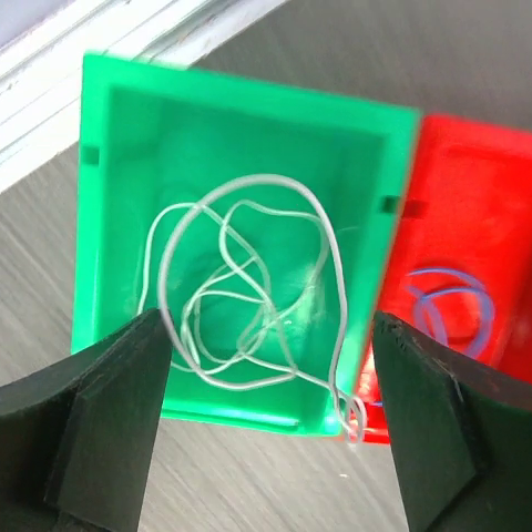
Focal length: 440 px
<question>After turning this image 90 degrees to the left, is the green bin located at (167, 133) in the bottom or top half?</question>
<answer>bottom</answer>
<question>Imagine arms parked at each side of the frame. Which arm, left or right, would need to stretch less to reach the green bin located at (167, 133)?</question>
<answer>left</answer>
